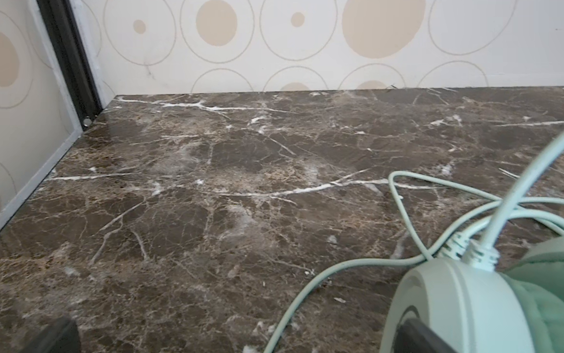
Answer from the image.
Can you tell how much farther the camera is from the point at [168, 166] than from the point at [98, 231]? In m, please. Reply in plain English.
The depth gap between the point at [98, 231] and the farther point at [168, 166] is 0.071 m.
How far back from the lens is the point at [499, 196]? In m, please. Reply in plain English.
The photo places the point at [499, 196] at a depth of 0.320 m.
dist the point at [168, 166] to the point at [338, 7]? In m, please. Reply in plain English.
Going straight from the point at [168, 166] to the point at [338, 7] covers 0.296 m.
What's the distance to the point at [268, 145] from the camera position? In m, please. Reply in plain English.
Seen from the camera, the point at [268, 145] lies at a depth of 0.373 m.
